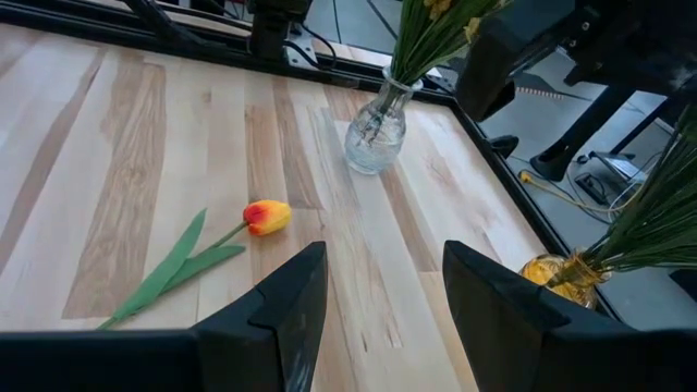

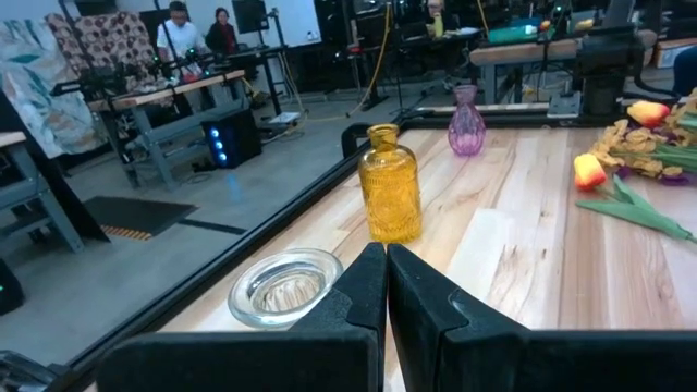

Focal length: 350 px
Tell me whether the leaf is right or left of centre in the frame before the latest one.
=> Left
